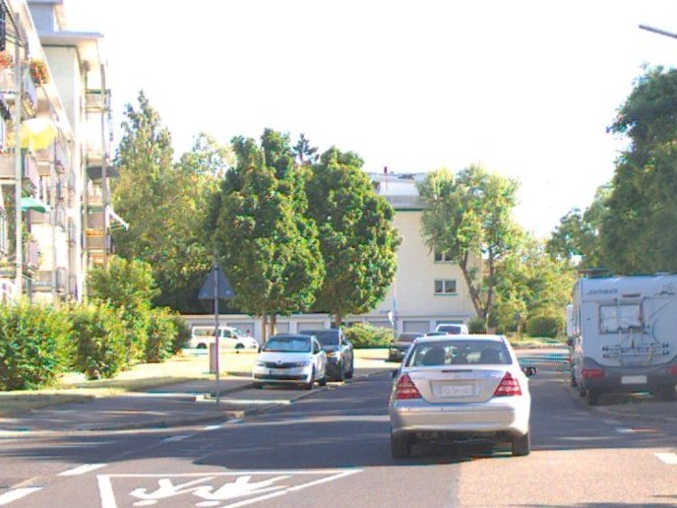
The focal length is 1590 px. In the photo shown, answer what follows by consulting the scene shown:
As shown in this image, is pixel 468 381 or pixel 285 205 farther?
pixel 285 205

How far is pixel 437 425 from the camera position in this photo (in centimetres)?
1779

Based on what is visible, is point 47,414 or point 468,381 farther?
point 47,414

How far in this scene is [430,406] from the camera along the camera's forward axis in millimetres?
17899

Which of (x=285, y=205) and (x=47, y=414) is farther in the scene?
(x=285, y=205)

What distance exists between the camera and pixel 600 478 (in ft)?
52.6

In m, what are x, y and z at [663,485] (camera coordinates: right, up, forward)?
(3.16, -2.15, 15.22)

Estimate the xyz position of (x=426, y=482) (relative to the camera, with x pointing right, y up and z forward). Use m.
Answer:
(0.90, -2.23, 16.19)

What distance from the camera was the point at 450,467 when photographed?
17.7m

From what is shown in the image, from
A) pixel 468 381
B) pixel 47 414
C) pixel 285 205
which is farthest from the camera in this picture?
pixel 285 205

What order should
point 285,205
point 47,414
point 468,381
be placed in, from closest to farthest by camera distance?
point 468,381, point 47,414, point 285,205

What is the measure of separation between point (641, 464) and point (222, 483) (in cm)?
473

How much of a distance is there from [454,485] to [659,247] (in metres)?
29.9

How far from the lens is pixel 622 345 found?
110 feet

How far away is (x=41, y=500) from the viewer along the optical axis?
51.2 feet

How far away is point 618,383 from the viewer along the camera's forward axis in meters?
33.5

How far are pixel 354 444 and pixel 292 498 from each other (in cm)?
708

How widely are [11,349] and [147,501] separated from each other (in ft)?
76.6

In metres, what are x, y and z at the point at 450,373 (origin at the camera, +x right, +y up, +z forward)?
(1.26, -1.28, 17.89)

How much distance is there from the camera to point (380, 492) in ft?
49.9

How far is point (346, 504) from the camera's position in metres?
14.1

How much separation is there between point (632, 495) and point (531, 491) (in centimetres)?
101

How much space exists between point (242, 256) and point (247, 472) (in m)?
54.7
